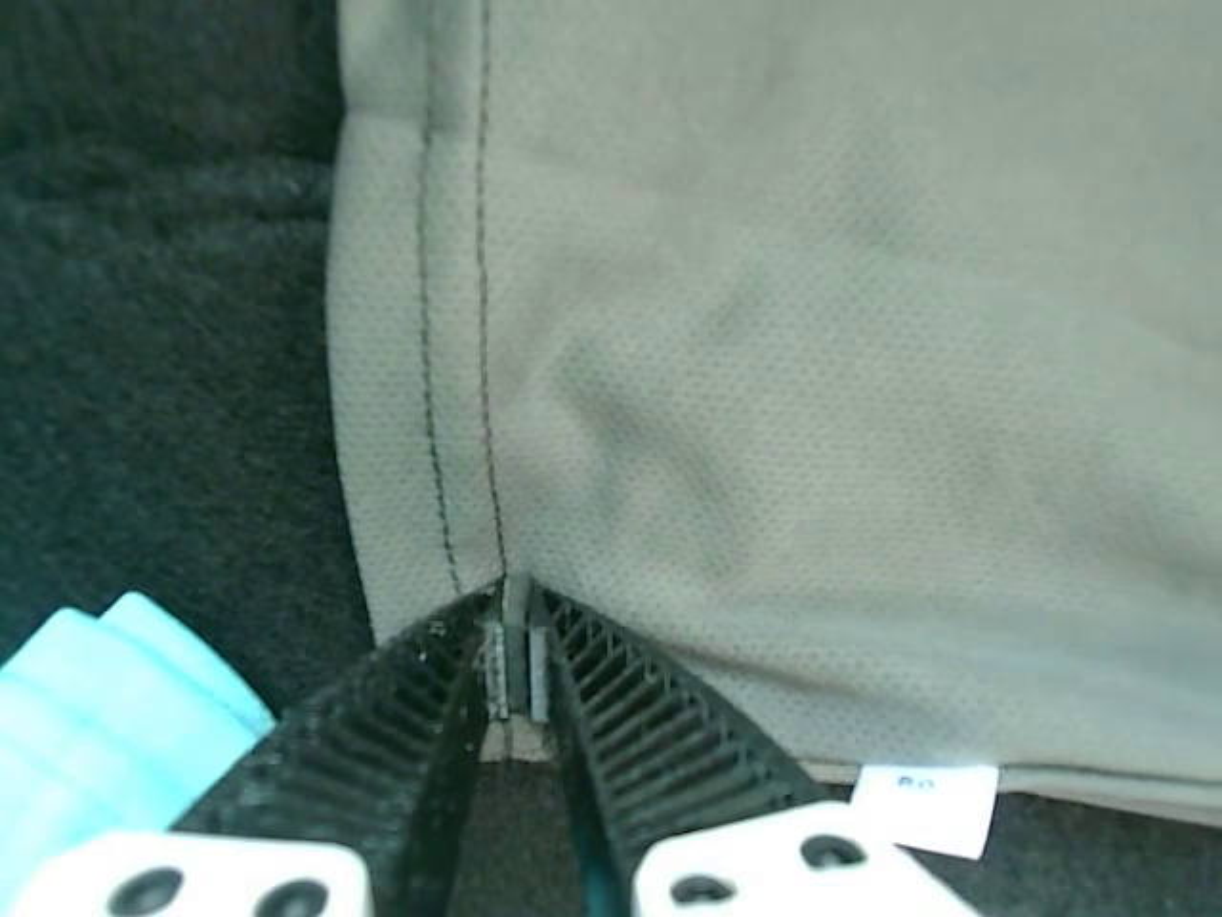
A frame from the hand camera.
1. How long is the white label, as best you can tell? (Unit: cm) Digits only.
2.4
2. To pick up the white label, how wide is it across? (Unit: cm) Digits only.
1.4
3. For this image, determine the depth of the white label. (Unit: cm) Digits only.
15.4
